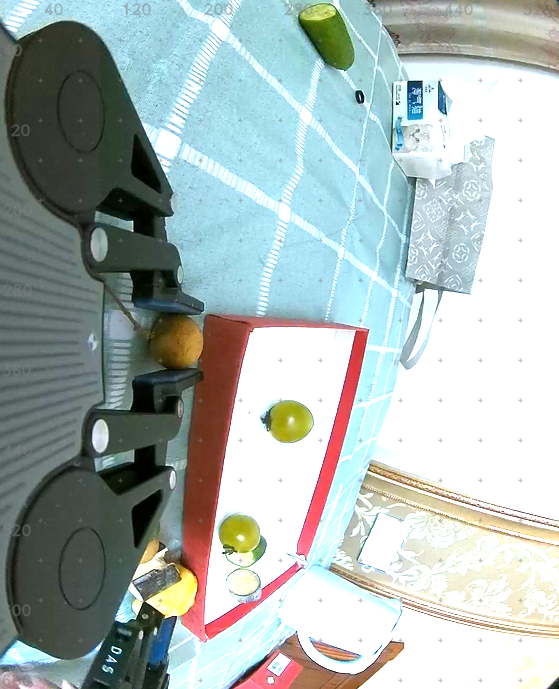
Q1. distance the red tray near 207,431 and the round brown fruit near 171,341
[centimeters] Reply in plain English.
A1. About 7.2 cm apart.

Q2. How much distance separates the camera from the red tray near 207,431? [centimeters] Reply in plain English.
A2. It's roughly 18.1 cm from the lens.

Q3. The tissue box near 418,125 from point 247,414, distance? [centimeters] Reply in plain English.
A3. That's roughly 40.7 cm.

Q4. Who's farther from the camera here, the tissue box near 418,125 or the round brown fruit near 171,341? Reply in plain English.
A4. I think the tissue box.

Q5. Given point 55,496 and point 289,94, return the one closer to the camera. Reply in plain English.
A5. Point 55,496 is nearer the lens.

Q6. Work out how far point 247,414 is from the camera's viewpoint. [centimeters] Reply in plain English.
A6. Maybe 23.7 cm.

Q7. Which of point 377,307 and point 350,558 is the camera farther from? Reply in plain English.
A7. The farther one is point 350,558.

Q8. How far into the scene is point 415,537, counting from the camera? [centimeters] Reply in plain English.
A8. The camera is 66.2 cm from point 415,537.

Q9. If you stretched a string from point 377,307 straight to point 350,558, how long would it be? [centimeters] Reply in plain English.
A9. Estimated: 72.1 cm.

